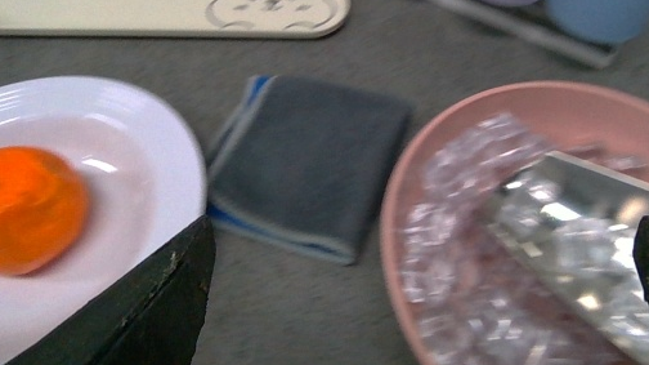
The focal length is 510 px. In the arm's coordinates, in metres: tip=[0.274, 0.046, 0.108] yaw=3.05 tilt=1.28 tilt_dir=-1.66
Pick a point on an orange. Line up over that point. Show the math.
Orange: pixel (23, 199)
Going straight down, the gripper lands: below the picture
Gap right in the picture ≈ -0.197 m
Gap up in the picture ≈ 0.103 m
Picture right, in the arm's axes = (cos(yaw), sin(yaw)) = (cos(3.05), sin(3.05)) = (-0.996, 0.091)
Picture up, in the arm's axes = (-sin(yaw), cos(yaw)) = (-0.091, -0.996)
Move = gap right · picture right + gap up · picture up = -0.197 · (-0.996, 0.091) + 0.103 · (-0.091, -0.996) = (0.187, -0.121) m
Goal = tip + move = (0.274, 0.046) + (0.187, -0.121) = (0.461, -0.075) m
Distance to move = √(0.187² + (-0.121)²) = 0.223 m
Lined up before the move (within 0.02 m)? 0.223 ≥ 0.02, so no
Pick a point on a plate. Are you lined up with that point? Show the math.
Plate: pixel (131, 146)
Going straight down, the gripper lands: below the picture
Gap right in the picture ≈ -0.172 m
Gap up in the picture ≈ 0.172 m
Picture right, in the arm's axes = (cos(yaw), sin(yaw)) = (cos(3.05), sin(3.05)) = (-0.996, 0.091)
Picture up, in the arm's axes = (-sin(yaw), cos(yaw)) = (-0.091, -0.996)
Move = gap right · picture right + gap up · picture up = -0.172 · (-0.996, 0.091) + 0.172 · (-0.091, -0.996) = (0.156, -0.187) m
Goal = tip + move = (0.274, 0.046) + (0.156, -0.187) = (0.430, -0.141) m
Distance to move = √(0.156² + (-0.187)²) = 0.244 m
Lined up (within 0.02 m)? 0.244 ≥ 0.02, so no
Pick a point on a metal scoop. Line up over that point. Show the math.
Metal scoop: pixel (567, 214)
Going straight down, the gripper lands: below the picture
Gap right in the picture ≈ 0.095 m
Gap up in the picture ≈ 0.092 m
Picture right, in the arm's axes = (cos(yaw), sin(yaw)) = (cos(3.05), sin(3.05)) = (-0.996, 0.091)
Picture up, in the arm's axes = (-sin(yaw), cos(yaw)) = (-0.091, -0.996)
Move = gap right · picture right + gap up · picture up = 0.095 · (-0.996, 0.091) + 0.092 · (-0.091, -0.996) = (-0.103, -0.083) m
Goal = tip + move = (0.274, 0.046) + (-0.103, -0.083) = (0.171, -0.037) m
Distance to move = √((-0.103)² + (-0.083)²) = 0.132 m
Lined up before the move (within 0.02 m)? 0.132 ≥ 0.02, so no
